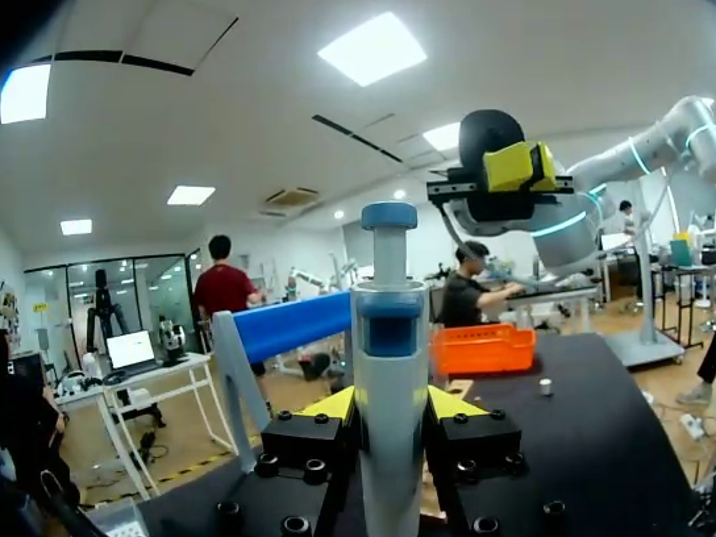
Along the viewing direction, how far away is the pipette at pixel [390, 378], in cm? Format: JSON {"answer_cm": 9}
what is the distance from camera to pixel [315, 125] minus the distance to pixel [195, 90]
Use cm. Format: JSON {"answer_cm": 98}
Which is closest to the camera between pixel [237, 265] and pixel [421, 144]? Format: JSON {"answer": "pixel [421, 144]"}
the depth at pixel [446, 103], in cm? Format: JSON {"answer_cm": 238}
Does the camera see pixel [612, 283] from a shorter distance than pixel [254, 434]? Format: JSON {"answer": false}
